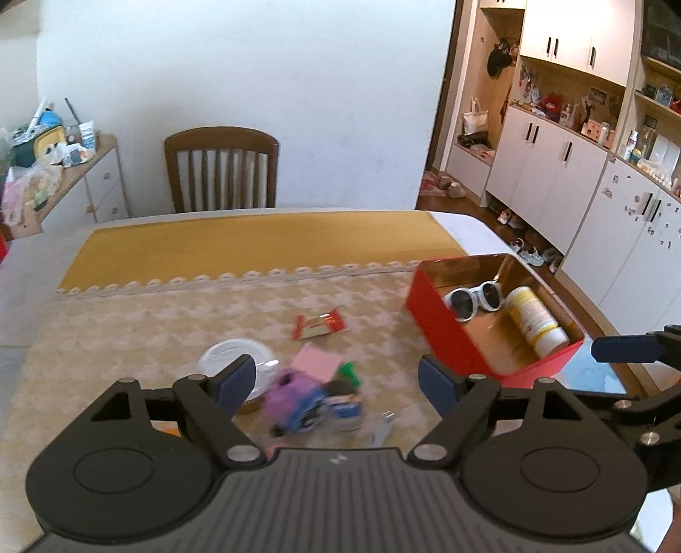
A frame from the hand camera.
The spot at <353, 57> appears at a camera distance of 94 centimetres.
The z-distance from the camera to the spot at <518, 191> is 209 centimetres.
From where the picture was taken, the spot at <538, 246> is about 204 centimetres away.
Relative to the camera, the spot at <490, 38> sits at a depth of 205 centimetres.
The distance between the camera and the spot at <84, 266> comes out to 39 centimetres.
Along the camera's viewing axis, the spot at <282, 211> is 56 centimetres out.
In this image, the depth of the spot at <414, 266> is roughly 48 centimetres.
